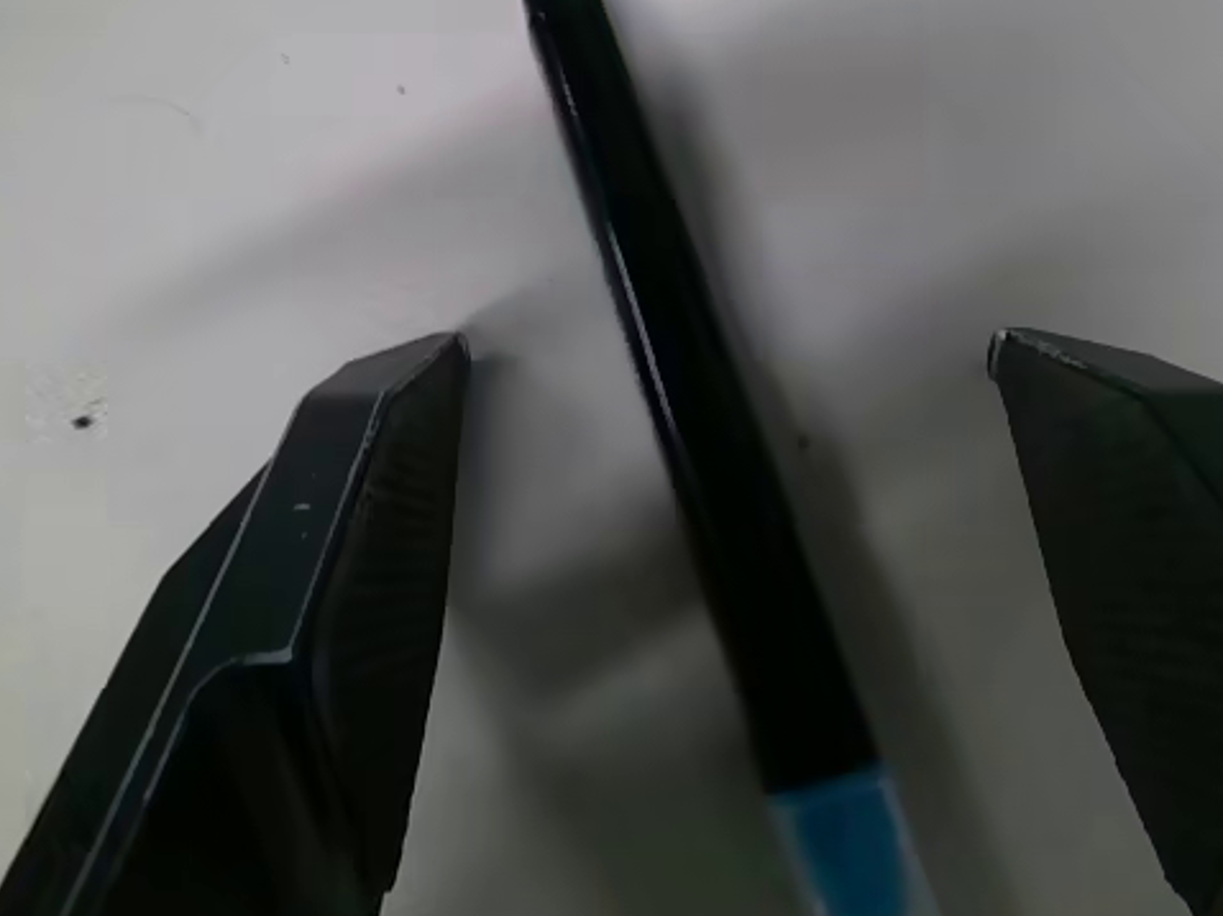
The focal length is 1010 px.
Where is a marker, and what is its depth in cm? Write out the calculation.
Location: (661, 346)
Opposite edges: (655, 429), (748, 395)
Size in pixels = √((748 - 655)² + (429 - 395)²) = 99 px
True size ≈ 1.0 cm
Distance from the camera = focal length · true size / size in pixels = 1010 · 1.0 / 99 = 10.2 cm
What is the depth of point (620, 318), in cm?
11.0
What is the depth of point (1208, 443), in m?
0.070
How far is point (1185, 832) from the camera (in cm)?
6.9
